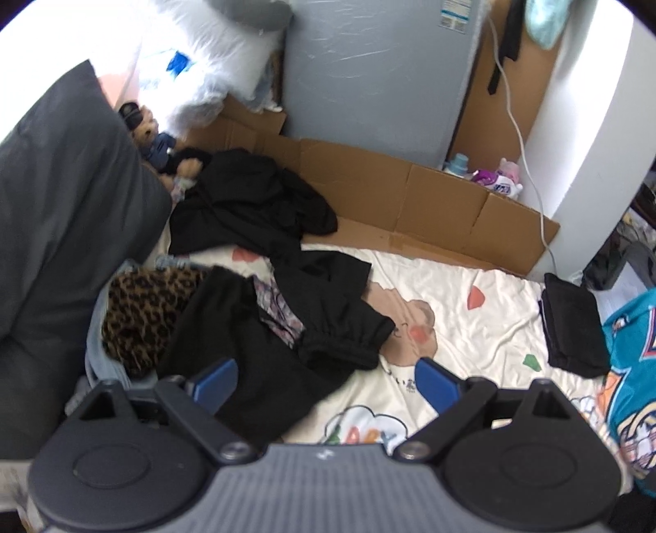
Let me know the depth of the spot at pixel (x=175, y=348). (in m) Format: JSON
=> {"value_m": 0.413}
Depth estimate for the spot at pixel (x=535, y=194), please. (in m) Format: JSON
=> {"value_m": 0.707}
dist the spot at pixel (x=87, y=173) to the spot at pixel (x=264, y=267) (m)? Format: JSON
=> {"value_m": 0.424}
what depth is the spot at pixel (x=87, y=173) at
(in m) Format: JSON
=> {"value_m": 0.393}
Is the spot at pixel (x=255, y=294) nearer the camera than the spot at pixel (x=340, y=117), or is it the reverse? Format: JSON
=> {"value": "spot at pixel (x=255, y=294)"}
Of the spot at pixel (x=245, y=302) and the spot at pixel (x=264, y=267), which has the smaller depth? Format: JSON
=> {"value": "spot at pixel (x=245, y=302)"}
